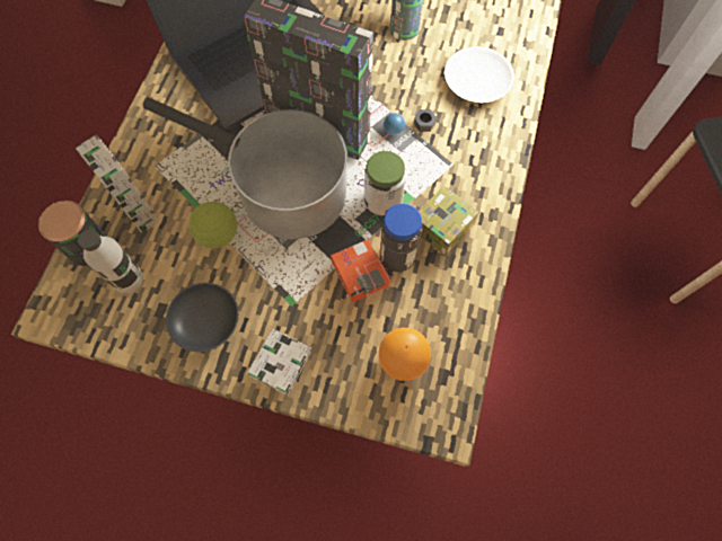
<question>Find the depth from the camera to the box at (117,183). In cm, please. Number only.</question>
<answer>92.9</answer>
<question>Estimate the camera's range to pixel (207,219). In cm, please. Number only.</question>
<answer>99.4</answer>
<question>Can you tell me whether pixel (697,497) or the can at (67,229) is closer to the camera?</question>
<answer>can at (67,229)</answer>
